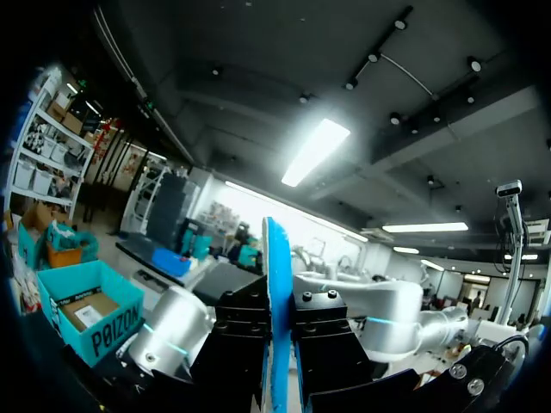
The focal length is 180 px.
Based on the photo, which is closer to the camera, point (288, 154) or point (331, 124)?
point (331, 124)

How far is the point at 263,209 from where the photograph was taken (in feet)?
16.342

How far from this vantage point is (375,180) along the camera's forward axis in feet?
9.671

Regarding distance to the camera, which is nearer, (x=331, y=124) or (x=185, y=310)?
(x=185, y=310)

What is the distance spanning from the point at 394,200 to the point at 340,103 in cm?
238.1

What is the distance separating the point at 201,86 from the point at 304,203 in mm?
3612

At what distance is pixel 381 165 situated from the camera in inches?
87.04

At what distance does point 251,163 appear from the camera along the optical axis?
4.356 metres

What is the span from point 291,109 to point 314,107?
0.361m

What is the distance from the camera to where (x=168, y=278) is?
1.230m

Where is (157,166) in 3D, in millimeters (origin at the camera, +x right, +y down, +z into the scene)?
(-3169, -1165, 3814)

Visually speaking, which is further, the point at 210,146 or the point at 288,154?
the point at 210,146

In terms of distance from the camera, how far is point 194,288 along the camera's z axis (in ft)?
3.845

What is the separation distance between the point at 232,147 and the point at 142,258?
3275 mm

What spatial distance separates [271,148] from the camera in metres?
3.405

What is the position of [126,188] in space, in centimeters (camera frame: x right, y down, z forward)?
(-409.1, -62.6, 348.5)

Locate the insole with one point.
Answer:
(277, 319)

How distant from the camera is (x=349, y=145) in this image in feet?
8.231
